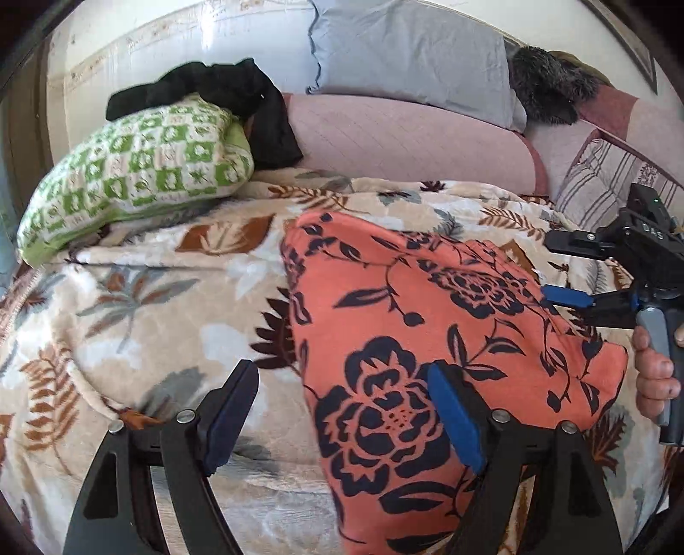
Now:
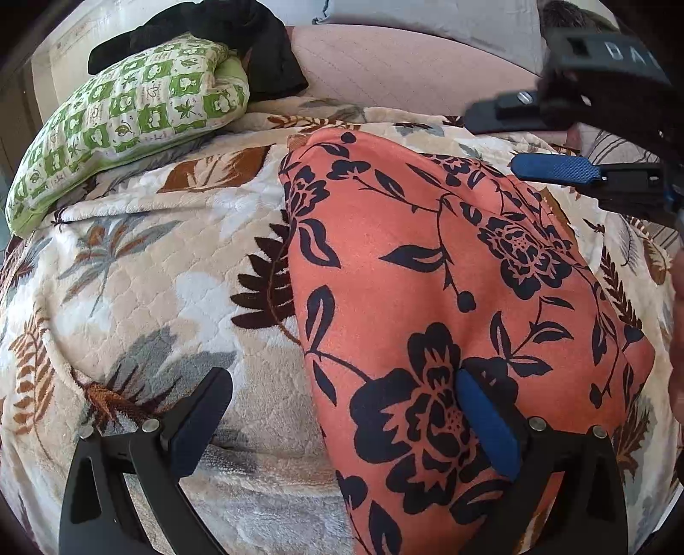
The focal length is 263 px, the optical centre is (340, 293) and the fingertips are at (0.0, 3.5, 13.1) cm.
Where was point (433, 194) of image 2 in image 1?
[390, 255]
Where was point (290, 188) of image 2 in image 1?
[286, 266]
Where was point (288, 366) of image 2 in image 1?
[299, 396]
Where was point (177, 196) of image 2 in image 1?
[195, 257]
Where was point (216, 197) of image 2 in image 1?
[231, 262]
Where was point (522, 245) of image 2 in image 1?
[476, 281]
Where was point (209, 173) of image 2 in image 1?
[221, 238]
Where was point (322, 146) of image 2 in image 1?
[304, 229]
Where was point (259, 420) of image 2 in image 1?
[279, 437]
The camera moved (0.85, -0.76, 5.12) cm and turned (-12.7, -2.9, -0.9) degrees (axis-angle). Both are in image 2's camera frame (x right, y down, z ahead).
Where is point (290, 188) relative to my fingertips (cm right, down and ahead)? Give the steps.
Same point in image 1: (286, 266)
Lens distortion: small
Corrected for the turn = (286, 266) rotated by (12.7, 2.9, 0.9) degrees = (298, 204)
Disparity in y = 204 - 188 = 16 px
Pixels from centre = 204 - 293 = -89 px
Depth = (focal length * move down - pixels from centre * move ahead) / disparity = (263 * (-0.76) - (-89) * 5.12) / 16 = (-199.88 - (-455.68)) / 16 = 255.8 / 16 = 16.0 cm
Right of the camera ≈ -3.3 cm
Down from the camera ≈ -6.8 cm
Offset = (right, down, depth) - fingertips = (-3.3, -6.8, 16.0) - (0.0, 3.5, 13.1) = (-3.3, -10.3, 2.9) cm
Would the fingertips close on that exact spot? no
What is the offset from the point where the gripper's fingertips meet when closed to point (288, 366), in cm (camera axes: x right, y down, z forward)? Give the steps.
Same point in image 1: (299, 396)
Lens distortion: too large to triangulate
Estimated depth ≈ 14.2 cm
Right of the camera ≈ -3.0 cm
Down from the camera ≈ 4.1 cm
Offset = (right, down, depth) - fingertips = (-3.0, 4.1, 14.2) - (0.0, 3.5, 13.1) = (-3.0, 0.6, 1.1) cm
Would the fingertips close on that exact spot? maybe
